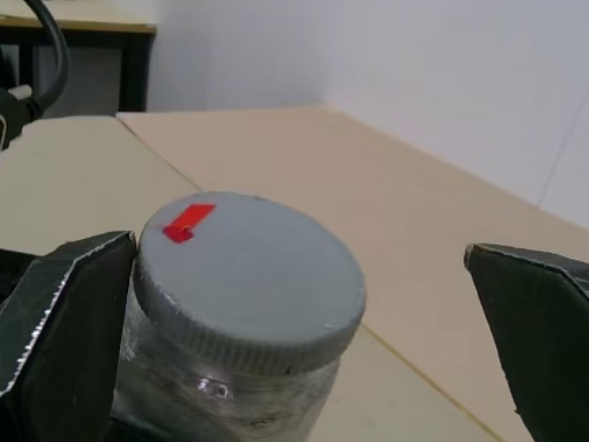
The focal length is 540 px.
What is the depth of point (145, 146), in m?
0.64
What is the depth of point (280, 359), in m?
0.09
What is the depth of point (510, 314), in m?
0.09
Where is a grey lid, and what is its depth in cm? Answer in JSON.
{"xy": [261, 296], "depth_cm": 9.7}
